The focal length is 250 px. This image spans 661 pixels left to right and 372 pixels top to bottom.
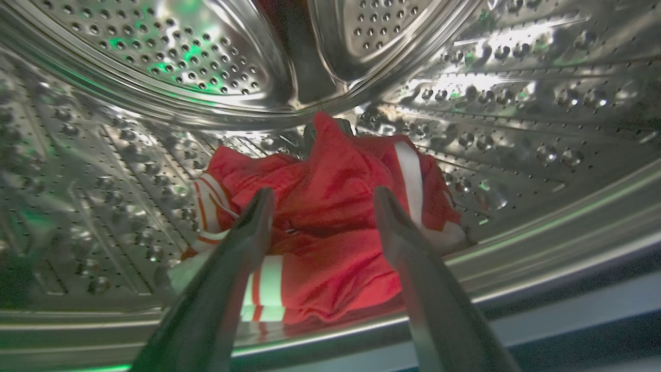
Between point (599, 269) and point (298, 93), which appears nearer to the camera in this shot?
point (599, 269)

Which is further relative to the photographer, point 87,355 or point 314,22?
point 314,22

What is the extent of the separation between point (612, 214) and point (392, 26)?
0.284 metres

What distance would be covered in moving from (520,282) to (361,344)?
82mm

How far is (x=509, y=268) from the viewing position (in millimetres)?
123

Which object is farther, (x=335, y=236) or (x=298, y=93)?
(x=298, y=93)

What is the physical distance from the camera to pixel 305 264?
0.137 meters

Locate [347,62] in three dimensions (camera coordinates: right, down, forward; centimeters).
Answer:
(2.5, -15.2, 33.1)

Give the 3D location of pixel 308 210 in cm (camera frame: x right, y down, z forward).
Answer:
(-1.4, 2.1, 17.6)

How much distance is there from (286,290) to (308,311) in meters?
0.017

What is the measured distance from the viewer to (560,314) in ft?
0.329

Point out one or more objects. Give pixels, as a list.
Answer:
- red jersey [331, 233]

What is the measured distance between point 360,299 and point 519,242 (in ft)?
0.290

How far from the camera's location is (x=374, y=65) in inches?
13.23

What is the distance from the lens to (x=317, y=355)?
12.7 centimetres

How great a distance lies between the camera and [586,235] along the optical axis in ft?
0.358

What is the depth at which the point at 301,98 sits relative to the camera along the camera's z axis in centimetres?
35.8

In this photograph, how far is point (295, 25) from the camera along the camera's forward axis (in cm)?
28.4
